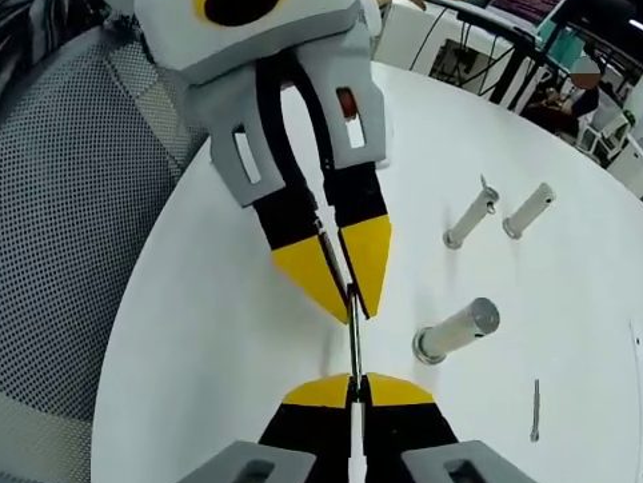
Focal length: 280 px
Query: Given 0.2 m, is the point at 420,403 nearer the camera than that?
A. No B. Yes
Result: B
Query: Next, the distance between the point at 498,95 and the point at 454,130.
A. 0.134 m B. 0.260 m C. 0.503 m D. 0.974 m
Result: C
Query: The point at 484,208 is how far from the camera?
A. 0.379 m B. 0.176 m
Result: B
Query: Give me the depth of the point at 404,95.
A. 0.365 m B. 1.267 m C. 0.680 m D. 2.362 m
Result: A
